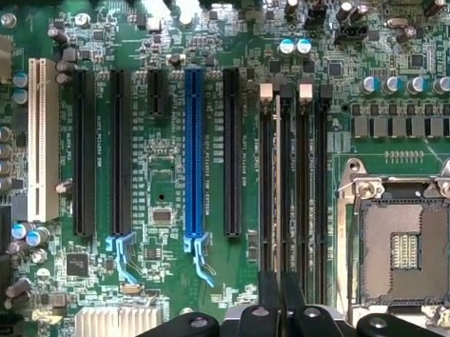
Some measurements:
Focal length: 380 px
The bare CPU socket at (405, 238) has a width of 1.9 in.
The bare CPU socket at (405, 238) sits 8.1 in from the camera.
